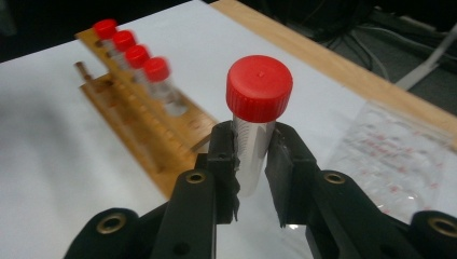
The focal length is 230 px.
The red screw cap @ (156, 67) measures 17mm across.
